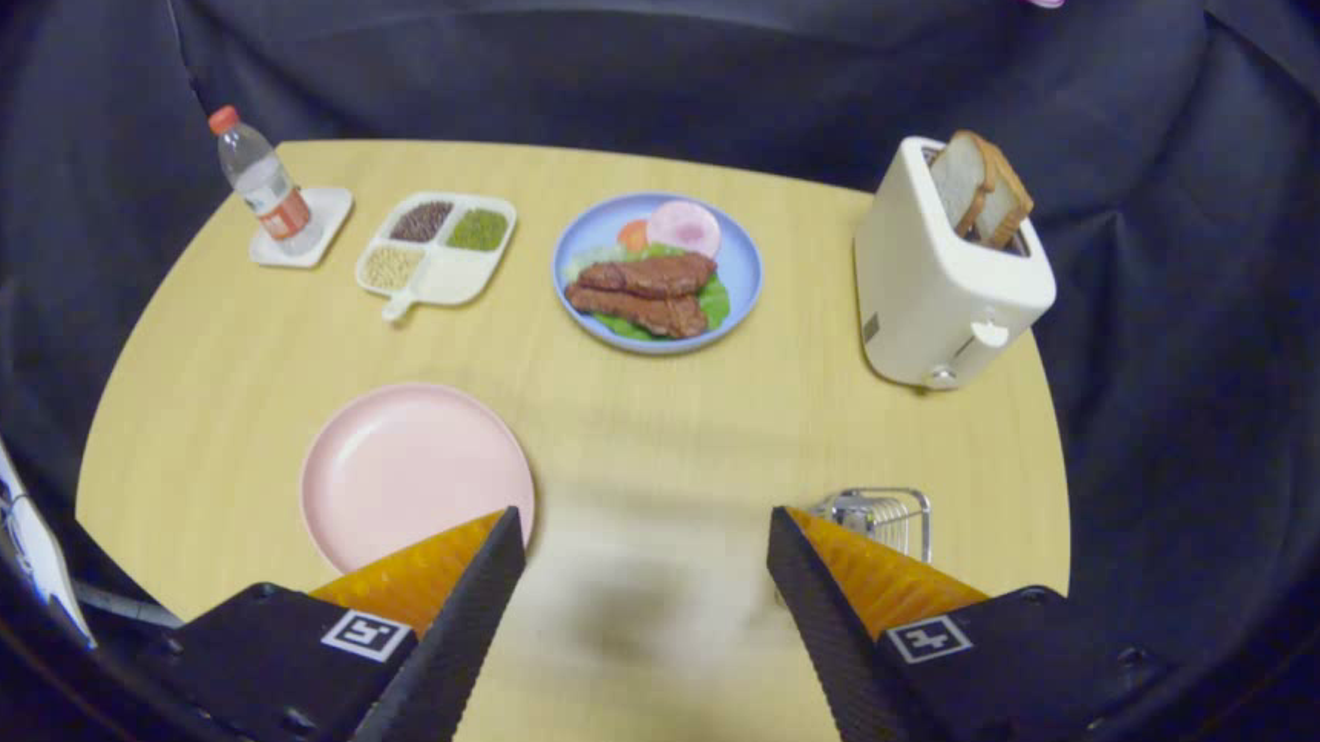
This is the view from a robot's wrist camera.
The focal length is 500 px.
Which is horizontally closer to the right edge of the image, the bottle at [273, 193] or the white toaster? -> the white toaster
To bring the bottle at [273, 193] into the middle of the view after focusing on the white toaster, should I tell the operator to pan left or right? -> left
